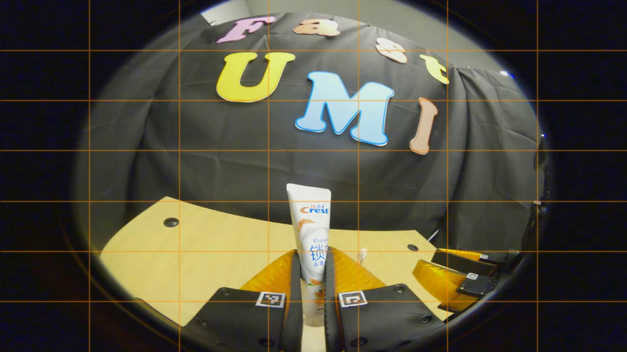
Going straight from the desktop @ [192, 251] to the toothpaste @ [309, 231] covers forty-three centimetres.
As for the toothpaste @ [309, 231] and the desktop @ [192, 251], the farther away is the desktop.
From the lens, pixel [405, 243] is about fifty-seven centimetres away.
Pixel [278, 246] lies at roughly forty-five centimetres from the camera.
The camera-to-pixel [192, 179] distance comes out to sixty-four centimetres.
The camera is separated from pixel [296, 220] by eleven centimetres.
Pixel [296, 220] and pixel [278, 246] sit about forty-two centimetres from each other.
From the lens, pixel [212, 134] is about sixty-one centimetres away.
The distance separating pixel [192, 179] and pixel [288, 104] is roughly sixty-three centimetres.
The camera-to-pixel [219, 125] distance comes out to sixty centimetres.
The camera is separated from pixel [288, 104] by sixty-three centimetres.
